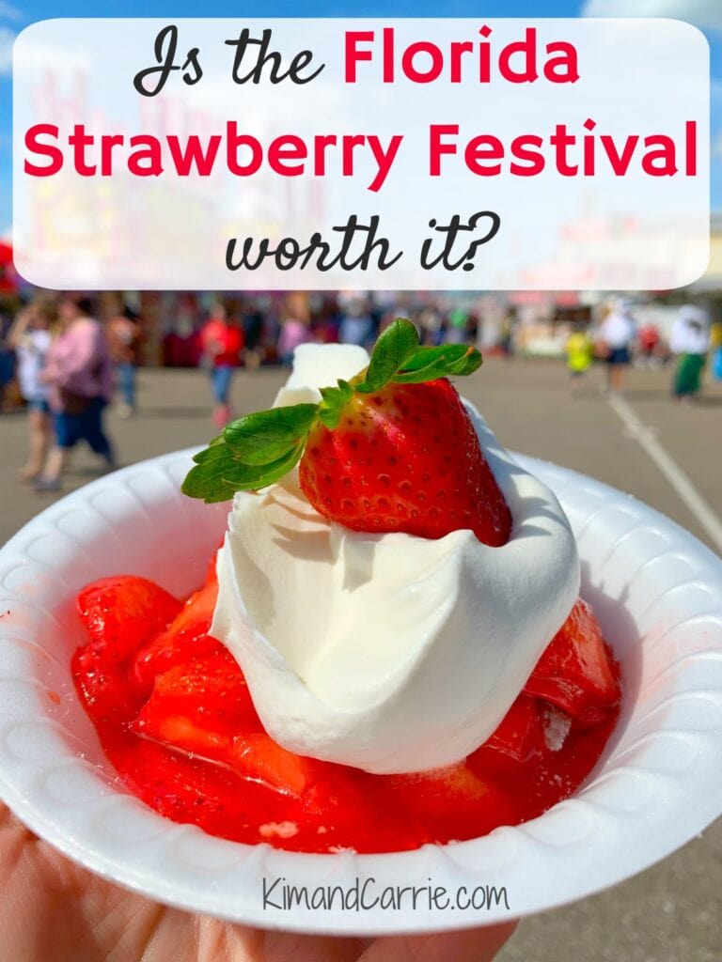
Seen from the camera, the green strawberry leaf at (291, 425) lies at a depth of 229 millimetres.
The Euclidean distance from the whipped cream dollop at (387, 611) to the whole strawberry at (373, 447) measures 30 millimetres.
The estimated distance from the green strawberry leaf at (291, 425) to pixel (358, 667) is 46 millimetres.
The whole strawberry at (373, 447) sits 228 millimetres from the camera.
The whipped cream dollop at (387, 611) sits 223 millimetres from the camera.
